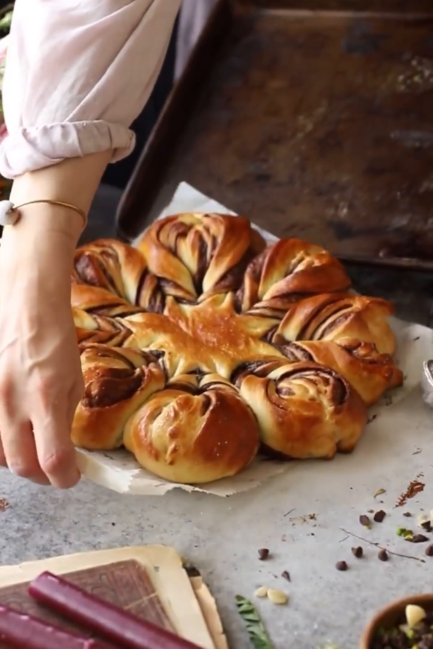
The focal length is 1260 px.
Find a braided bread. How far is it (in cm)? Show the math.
Location: (222, 348)
Edge pixels: (77, 333), (399, 369)
Size in the image = sqrt((399 - 77)^2 + (369 - 333)^2) = 324 px
Physical size ≈ 27.0 cm
Distance from the camera = focal length * physical size / size in the image = 1260 * 27.0 / 324 = 105.0 cm
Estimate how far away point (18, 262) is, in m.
0.847
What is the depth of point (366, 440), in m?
1.004
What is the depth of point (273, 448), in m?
0.984
